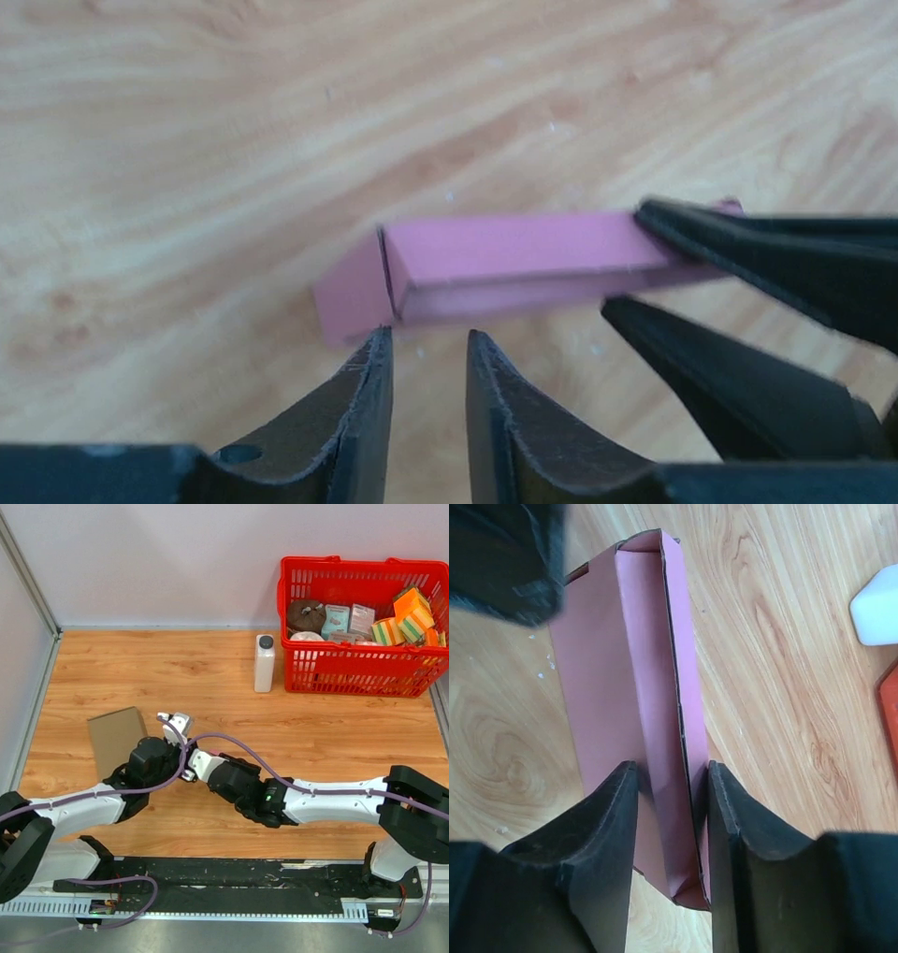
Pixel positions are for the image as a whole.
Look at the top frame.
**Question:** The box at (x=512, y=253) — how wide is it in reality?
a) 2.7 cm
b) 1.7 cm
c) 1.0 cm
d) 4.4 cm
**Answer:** a)

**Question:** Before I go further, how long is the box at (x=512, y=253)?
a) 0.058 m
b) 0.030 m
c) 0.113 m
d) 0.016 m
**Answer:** c)

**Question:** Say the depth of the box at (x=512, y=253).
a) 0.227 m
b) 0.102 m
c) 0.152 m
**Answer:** c)

